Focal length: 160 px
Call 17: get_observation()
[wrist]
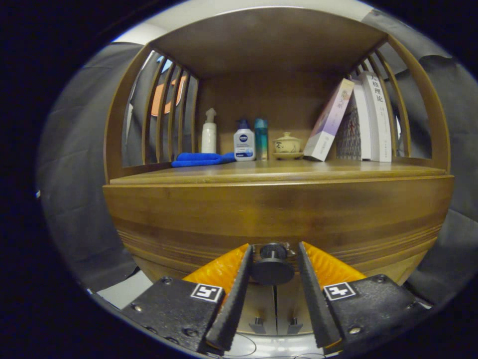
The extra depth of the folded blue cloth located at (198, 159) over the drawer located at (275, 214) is 9.4 inches.
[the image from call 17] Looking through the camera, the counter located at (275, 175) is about 5.7 inches away.
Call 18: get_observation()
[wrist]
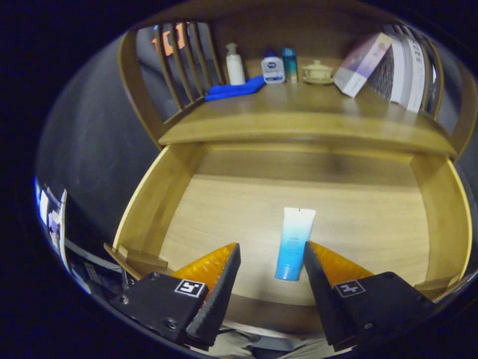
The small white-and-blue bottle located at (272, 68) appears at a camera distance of 12.8 inches.
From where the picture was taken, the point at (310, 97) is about 9.8 inches away.
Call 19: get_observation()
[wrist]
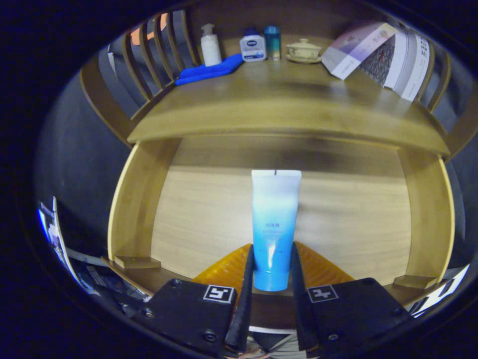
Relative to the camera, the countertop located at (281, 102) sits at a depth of 6.8 inches.
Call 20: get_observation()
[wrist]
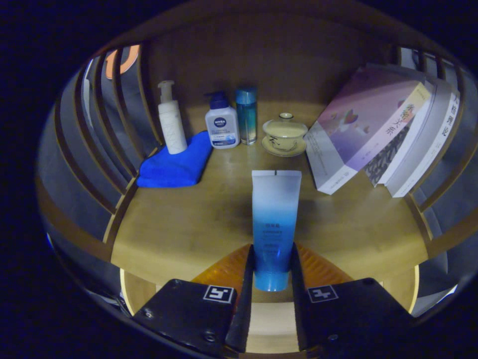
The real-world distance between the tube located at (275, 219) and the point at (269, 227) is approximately 0.3 inches.
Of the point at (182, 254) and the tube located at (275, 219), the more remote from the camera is the point at (182, 254).
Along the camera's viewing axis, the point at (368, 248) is 5.3 inches out.
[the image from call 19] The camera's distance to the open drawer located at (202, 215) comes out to 10.0 inches.
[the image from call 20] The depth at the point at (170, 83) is 9.2 inches.
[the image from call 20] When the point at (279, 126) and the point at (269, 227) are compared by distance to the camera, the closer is the point at (269, 227).
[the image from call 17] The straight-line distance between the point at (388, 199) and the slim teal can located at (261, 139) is 15.3 inches.
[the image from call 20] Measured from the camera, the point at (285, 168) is 10.6 inches away.
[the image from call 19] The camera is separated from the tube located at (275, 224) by 4.4 inches.
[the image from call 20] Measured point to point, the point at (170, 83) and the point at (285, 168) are 11.6 inches apart.
